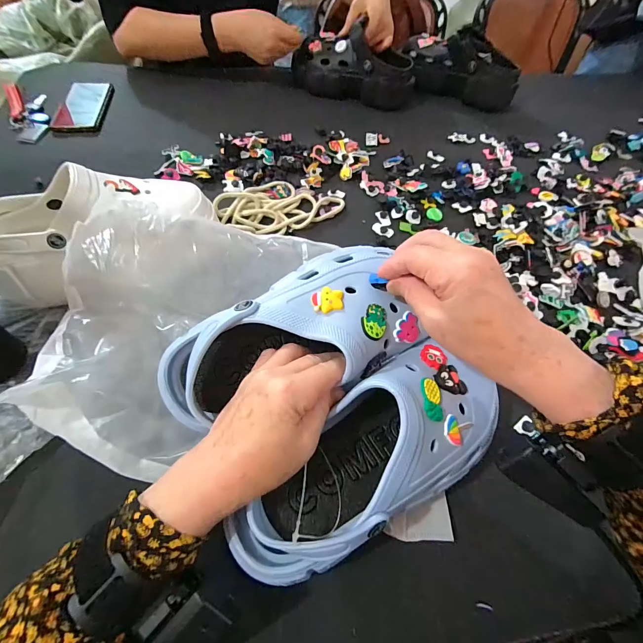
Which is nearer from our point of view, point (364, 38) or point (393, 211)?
point (393, 211)

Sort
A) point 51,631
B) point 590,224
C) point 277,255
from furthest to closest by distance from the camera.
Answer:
point 590,224 → point 277,255 → point 51,631

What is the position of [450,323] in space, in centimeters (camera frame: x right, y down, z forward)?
(8.6, 0.1, 23.4)

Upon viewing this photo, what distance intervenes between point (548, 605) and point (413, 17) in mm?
1551

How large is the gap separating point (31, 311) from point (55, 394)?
0.180 meters

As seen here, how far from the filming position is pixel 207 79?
0.725m

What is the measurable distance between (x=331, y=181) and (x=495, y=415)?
42.6 cm

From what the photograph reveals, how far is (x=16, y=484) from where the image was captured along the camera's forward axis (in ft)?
0.992

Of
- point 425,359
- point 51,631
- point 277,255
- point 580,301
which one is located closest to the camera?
point 51,631

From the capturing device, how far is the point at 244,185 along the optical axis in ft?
1.754

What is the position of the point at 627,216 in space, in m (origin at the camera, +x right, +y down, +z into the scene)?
(0.479, -0.165, 0.546)

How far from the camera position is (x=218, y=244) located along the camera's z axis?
0.402 meters

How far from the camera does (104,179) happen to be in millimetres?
368

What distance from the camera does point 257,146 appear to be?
576mm

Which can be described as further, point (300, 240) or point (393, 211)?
point (393, 211)

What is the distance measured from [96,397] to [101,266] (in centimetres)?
12.4

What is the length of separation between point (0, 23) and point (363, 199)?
1278 millimetres

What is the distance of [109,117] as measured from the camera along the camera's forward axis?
628mm

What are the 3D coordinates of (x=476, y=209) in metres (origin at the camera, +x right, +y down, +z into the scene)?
(0.241, -0.175, 0.545)

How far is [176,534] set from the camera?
0.204m

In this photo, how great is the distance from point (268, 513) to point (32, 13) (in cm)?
149.7

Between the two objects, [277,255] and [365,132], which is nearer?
[277,255]

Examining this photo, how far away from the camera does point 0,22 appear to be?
100.4 centimetres
